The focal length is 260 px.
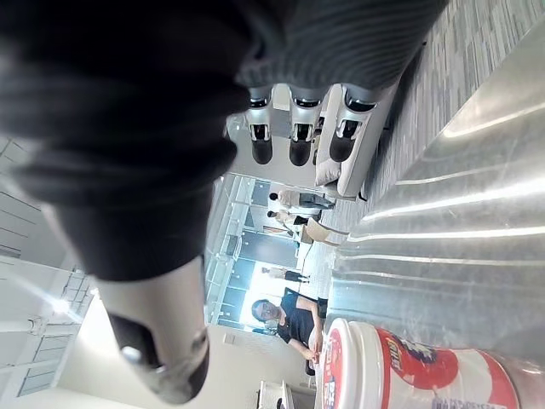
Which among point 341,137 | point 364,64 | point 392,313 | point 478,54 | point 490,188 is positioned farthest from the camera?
point 478,54

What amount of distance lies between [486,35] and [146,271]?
1.426 metres

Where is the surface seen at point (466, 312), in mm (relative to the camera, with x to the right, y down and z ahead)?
(169, 82, 217)

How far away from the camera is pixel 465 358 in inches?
5.03

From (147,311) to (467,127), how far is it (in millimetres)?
334

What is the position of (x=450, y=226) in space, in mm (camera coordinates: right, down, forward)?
(185, 11, 259)

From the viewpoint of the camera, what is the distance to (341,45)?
0.235ft

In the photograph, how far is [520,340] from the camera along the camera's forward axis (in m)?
0.164

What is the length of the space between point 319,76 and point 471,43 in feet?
4.673

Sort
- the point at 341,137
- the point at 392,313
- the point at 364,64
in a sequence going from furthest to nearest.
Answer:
the point at 392,313 > the point at 341,137 > the point at 364,64

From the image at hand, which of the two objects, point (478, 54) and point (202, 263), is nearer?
point (202, 263)

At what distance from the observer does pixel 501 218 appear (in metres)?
0.200

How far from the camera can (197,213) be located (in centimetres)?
6.1

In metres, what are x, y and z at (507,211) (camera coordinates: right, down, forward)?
(0.185, -0.003, 0.197)

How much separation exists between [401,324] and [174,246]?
1.098 ft

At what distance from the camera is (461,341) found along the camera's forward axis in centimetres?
21.4

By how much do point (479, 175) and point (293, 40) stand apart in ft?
0.820

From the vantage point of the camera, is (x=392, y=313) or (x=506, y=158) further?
(x=392, y=313)

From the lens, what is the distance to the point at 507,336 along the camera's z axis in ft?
0.571

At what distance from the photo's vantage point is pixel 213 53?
49mm

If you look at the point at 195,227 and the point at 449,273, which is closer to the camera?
the point at 195,227

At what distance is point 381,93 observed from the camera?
0.102m

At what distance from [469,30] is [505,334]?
1405mm
